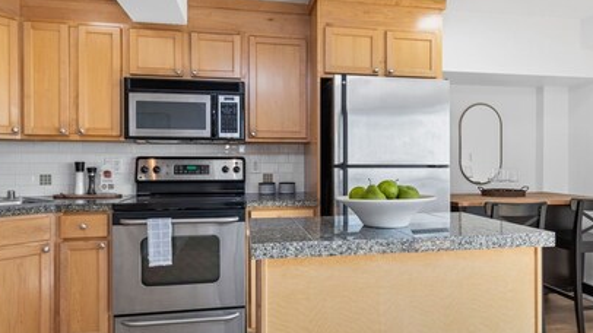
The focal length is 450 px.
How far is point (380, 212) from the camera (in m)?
1.437
